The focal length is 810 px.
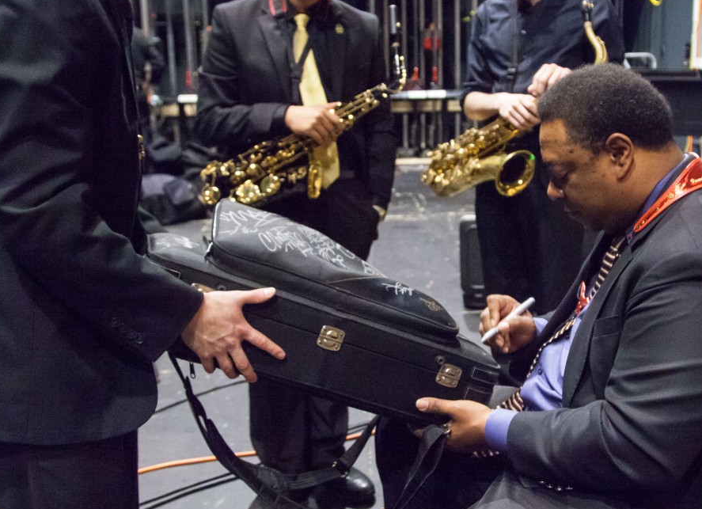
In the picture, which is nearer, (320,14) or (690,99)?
(320,14)

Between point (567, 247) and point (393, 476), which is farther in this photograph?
point (567, 247)

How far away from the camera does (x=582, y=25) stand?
288 cm

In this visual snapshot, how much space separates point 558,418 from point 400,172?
6811 mm

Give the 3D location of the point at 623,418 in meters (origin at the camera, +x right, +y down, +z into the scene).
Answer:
(0.42, 0.25, 1.26)

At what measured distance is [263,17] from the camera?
2.40 m

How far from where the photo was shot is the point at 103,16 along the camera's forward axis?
1150mm

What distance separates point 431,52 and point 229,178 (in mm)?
6194

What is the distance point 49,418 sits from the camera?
1.23m

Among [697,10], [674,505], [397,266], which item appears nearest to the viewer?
[674,505]

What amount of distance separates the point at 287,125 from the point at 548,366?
1.10 metres

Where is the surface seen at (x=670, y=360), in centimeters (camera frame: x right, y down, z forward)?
(48, 16, 122)

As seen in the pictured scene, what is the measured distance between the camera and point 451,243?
5598mm

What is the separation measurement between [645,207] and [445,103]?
6897mm

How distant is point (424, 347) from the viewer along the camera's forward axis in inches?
56.3

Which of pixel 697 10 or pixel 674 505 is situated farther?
pixel 697 10

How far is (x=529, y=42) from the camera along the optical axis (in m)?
2.97

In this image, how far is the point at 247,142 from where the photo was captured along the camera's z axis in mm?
2561

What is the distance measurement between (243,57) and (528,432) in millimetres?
1503

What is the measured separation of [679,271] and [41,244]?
0.94m

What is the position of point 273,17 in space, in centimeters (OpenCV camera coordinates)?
(-23, -71, 240)

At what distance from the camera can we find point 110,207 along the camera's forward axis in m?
1.27

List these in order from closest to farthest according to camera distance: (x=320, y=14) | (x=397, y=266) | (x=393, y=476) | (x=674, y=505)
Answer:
(x=674, y=505)
(x=393, y=476)
(x=320, y=14)
(x=397, y=266)
